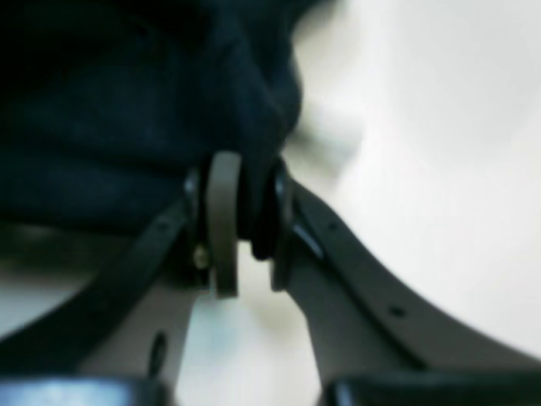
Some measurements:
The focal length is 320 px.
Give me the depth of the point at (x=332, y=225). The depth is 84 mm.
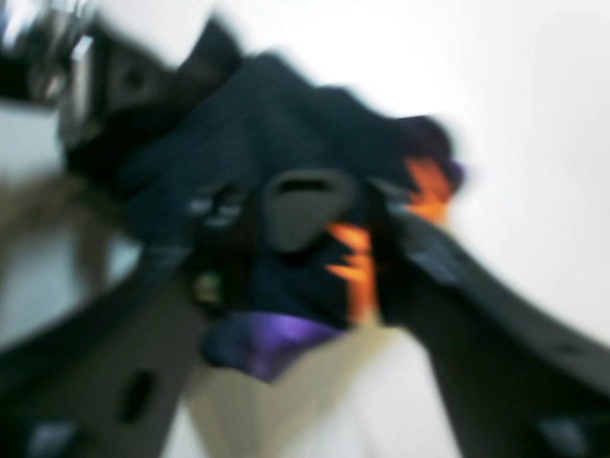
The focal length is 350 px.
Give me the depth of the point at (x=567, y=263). The depth is 180 mm.
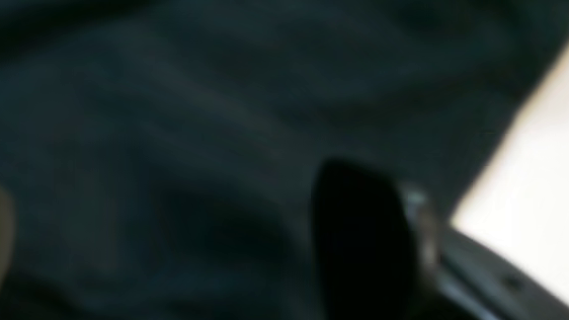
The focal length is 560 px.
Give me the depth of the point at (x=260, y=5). The depth is 171 mm.
